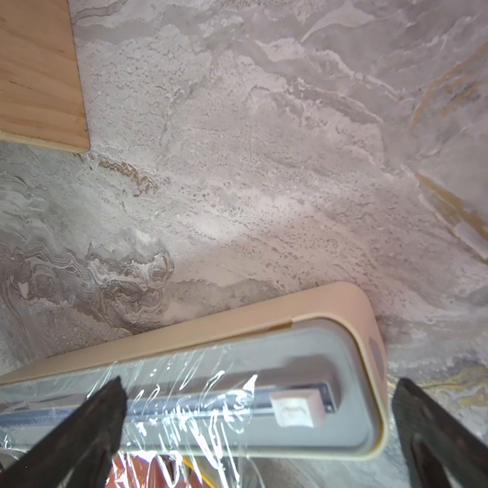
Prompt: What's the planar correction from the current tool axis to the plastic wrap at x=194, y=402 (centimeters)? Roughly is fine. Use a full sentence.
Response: To line the gripper up with the plastic wrap at x=194, y=402 in its own frame, it should move 3 cm to the left and 3 cm down.

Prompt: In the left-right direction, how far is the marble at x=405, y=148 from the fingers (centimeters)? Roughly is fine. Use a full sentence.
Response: Measured left/right from the fingertips, the marble at x=405, y=148 sits 8 cm to the right.

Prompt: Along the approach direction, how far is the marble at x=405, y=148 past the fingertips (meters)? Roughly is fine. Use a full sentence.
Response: Ignoring sideways offset, the marble at x=405, y=148 is ahead of the fingertips along the gripper's axis by 0.08 m.

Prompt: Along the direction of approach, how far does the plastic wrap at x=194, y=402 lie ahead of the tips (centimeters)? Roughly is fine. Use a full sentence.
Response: To be level with the plastic wrap at x=194, y=402, the gripper must still advance 2 cm.

